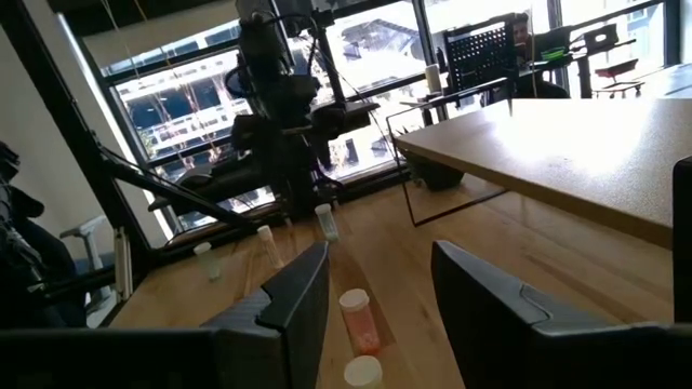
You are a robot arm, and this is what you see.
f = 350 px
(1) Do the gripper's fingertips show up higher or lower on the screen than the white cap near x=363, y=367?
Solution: Higher
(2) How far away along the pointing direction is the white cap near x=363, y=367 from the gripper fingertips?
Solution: 4in
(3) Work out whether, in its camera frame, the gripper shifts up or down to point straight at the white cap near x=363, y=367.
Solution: Down
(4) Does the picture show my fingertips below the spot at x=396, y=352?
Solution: No
